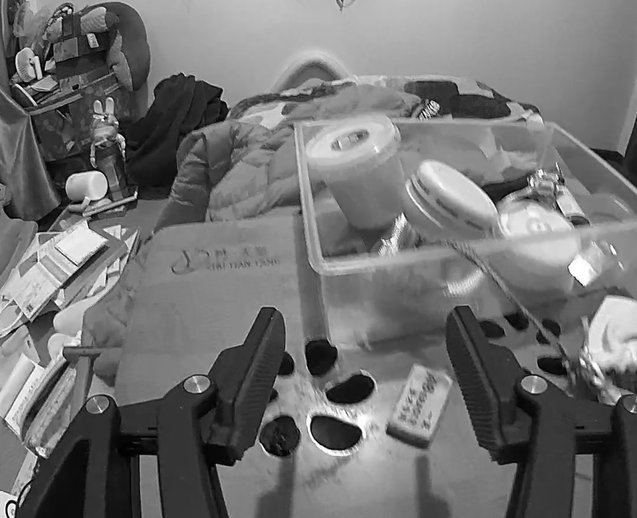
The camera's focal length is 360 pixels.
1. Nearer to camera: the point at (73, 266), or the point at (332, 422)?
the point at (332, 422)
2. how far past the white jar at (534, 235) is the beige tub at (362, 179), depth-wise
6.2 cm
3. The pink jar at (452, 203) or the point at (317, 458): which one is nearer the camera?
the point at (317, 458)
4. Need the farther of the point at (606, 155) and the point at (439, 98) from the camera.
the point at (606, 155)
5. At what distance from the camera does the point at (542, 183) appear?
22.7 cm
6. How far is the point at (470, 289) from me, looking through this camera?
18.6 cm
